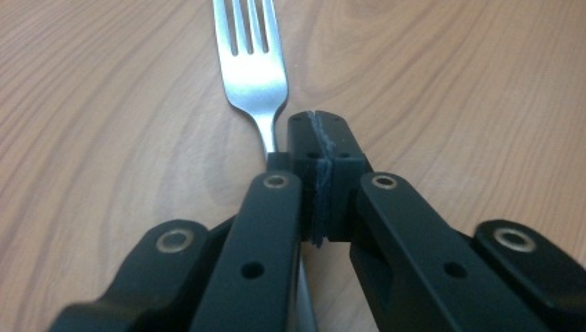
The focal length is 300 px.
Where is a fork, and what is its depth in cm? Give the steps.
Position in the image: (252, 65)
Opposite edges: (222, 80), (285, 69)
Size in the image = √((285 − 222)² + (80 − 69)²) = 64 px
Physical size ≈ 2.4 cm
Distance from the camera = focal length × physical size ÷ size in the image = 300 × 2.4 ÷ 64 = 11.2 cm
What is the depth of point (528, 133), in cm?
13.1
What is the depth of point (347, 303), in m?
0.106
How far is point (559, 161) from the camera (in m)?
0.131
